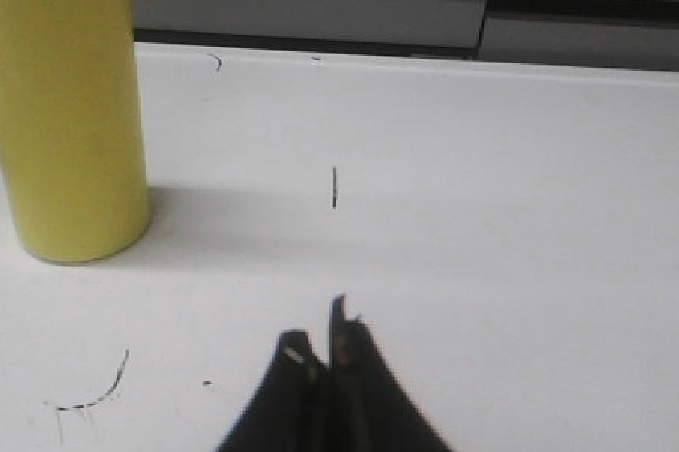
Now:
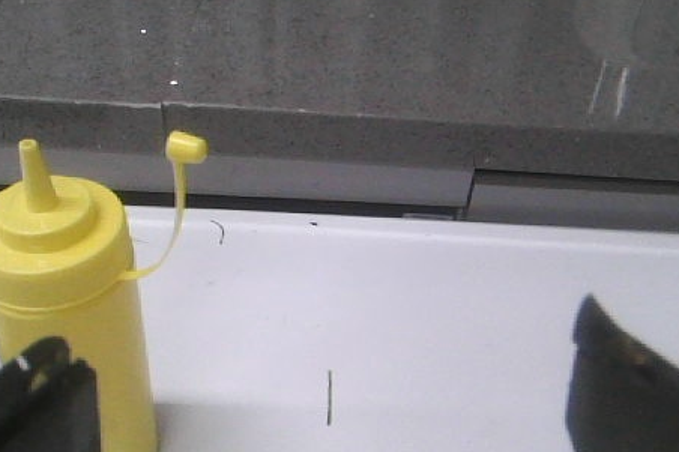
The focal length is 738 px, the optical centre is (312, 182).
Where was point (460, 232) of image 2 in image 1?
[471, 66]
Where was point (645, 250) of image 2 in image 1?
[666, 82]
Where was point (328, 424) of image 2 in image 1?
[333, 207]
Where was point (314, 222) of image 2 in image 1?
[317, 58]
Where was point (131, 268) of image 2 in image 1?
out of view
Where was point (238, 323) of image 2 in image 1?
[236, 129]
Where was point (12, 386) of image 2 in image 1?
on the gripper
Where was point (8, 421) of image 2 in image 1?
on the gripper
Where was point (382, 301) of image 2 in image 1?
[389, 115]
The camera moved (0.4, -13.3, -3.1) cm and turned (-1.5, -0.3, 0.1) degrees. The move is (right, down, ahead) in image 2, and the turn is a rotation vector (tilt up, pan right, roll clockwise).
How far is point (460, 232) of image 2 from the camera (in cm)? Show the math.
In image 1: (471, 66)
Lens distortion: small
Without the rotation = (471, 66) rotated by (1.5, 0.3, -0.1) degrees = (476, 46)
Shift in y = 46 - 232 = -186 px
Pixels from centre = 46 - 182 = -136 px
Depth = (focal length · move down - pixels from centre · move ahead) / shift = (738 · (-13.3) - (-136) · (-3.1)) / (-186) = (-9815.4 - 421.6) / (-186) = -10237 / (-186) = 55.0 cm
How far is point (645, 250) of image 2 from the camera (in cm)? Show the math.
In image 1: (666, 82)
Lens distortion: small
Without the rotation = (666, 82) rotated by (1.5, 0.3, -0.1) degrees = (672, 61)
Shift in y = 61 - 250 = -189 px
Pixels from centre = 61 - 182 = -121 px
Depth = (focal length · move down - pixels from centre · move ahead) / shift = (738 · (-13.3) - (-121) · (-3.1)) / (-189) = (-9815.4 - 375.1) / (-189) = -10190.5 / (-189) = 53.9 cm
